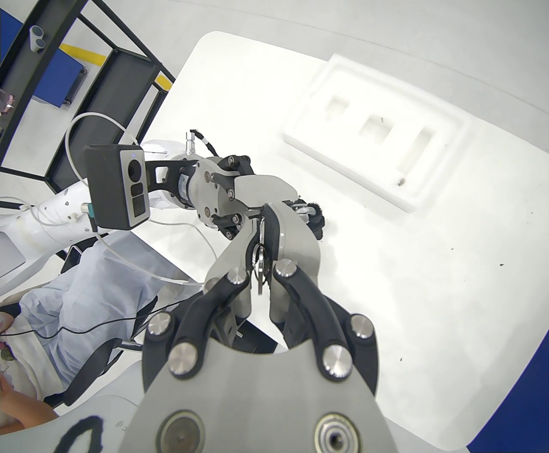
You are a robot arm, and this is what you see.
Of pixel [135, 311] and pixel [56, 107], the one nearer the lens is pixel [135, 311].
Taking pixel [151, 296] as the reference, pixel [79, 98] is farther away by 85.2 cm.
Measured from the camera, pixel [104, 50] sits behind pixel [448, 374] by 118.5 cm.
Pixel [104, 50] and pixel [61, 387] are 223.7 cm apart.
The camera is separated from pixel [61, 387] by 53.8 cm.
